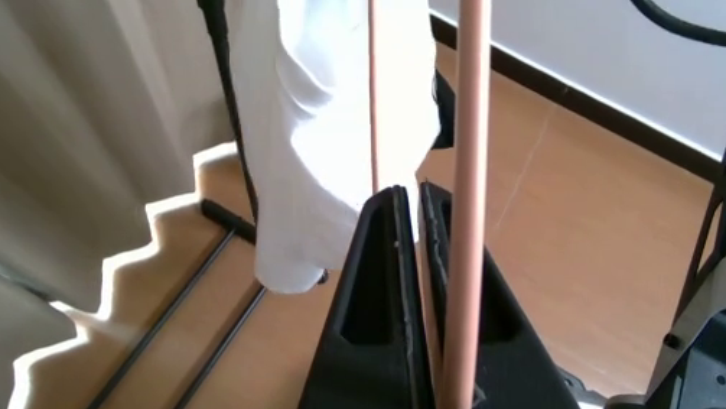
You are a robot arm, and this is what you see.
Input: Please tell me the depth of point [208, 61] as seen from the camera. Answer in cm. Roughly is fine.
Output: 111 centimeters
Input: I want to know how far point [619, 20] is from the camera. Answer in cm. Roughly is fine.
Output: 139 centimeters
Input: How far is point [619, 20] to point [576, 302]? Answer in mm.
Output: 838 millimeters
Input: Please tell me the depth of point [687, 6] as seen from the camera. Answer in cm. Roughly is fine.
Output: 126 centimeters
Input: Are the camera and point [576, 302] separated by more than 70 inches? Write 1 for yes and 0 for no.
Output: 0
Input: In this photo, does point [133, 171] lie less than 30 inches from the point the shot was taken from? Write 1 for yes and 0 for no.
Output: 0
